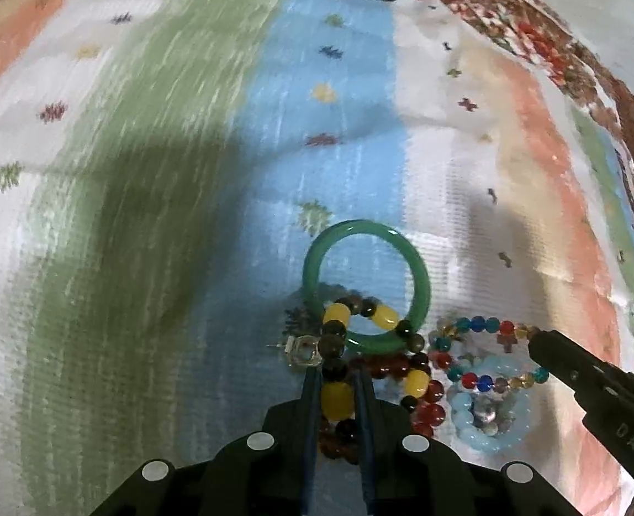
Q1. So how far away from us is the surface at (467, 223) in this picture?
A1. 0.226 meters.

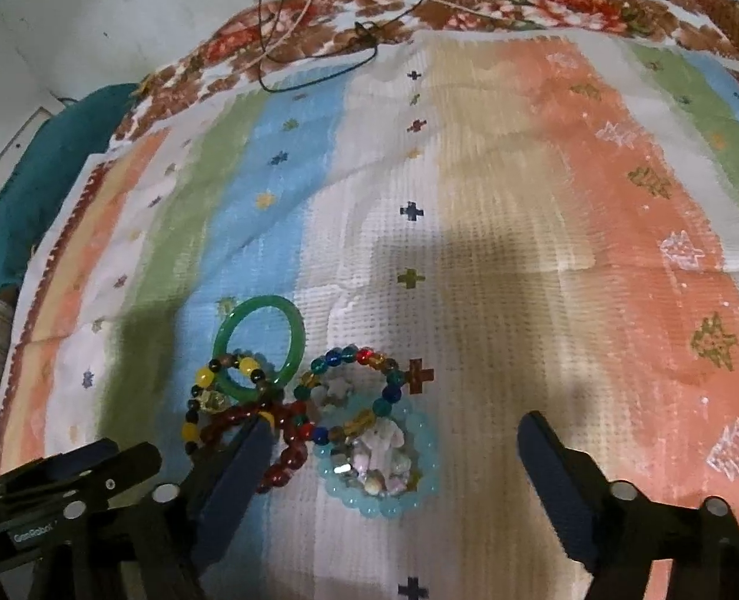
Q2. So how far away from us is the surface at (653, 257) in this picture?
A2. 0.182 meters.

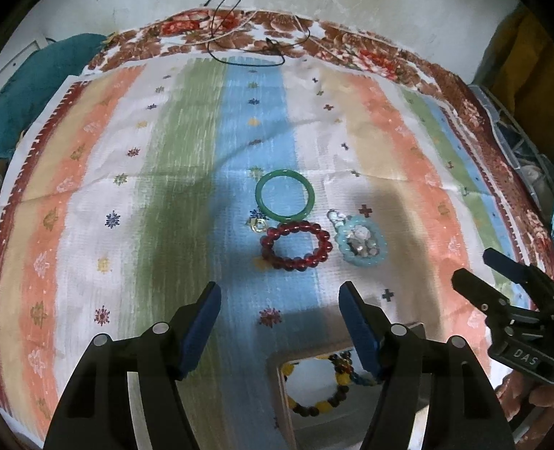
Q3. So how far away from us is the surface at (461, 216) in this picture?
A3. 0.335 meters.

